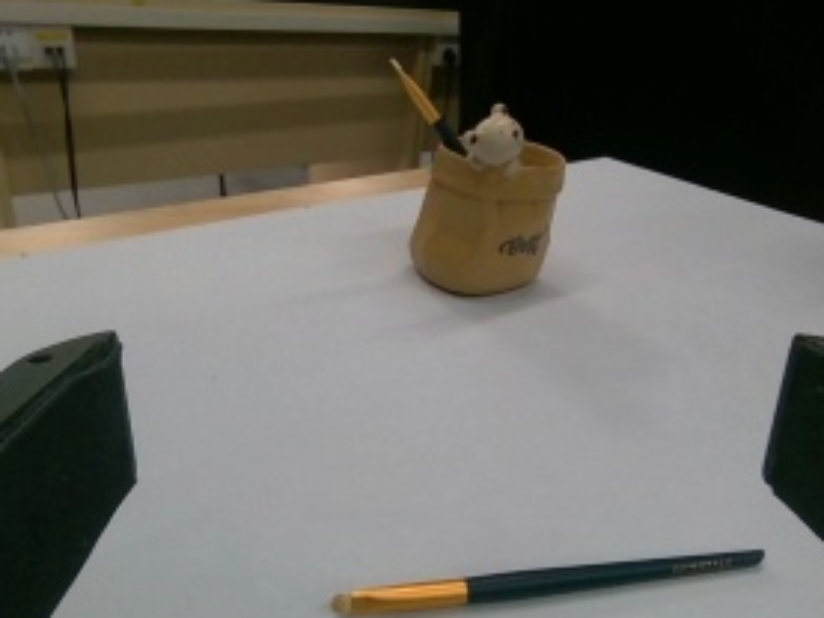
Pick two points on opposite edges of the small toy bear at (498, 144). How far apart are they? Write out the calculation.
Physical span ≈ 3.0 cm
Endpoints: (475, 168), (517, 126)
Span in pixels = √((517 - 475)² + (168 - 126)²) = 59 px
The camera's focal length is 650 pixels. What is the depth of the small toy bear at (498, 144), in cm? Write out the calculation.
Distance from the camera = focal length × physical span / span in pixels = 650 × 3.0 / 59 = 33.1 cm
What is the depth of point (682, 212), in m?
0.562
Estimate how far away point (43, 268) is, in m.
0.367
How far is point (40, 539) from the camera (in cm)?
7.0
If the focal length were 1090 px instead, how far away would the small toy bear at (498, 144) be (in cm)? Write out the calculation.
Distance from the camera = focal length × physical span / span in pixels = 1090 × 3.0 / 59 = 55.4 cm
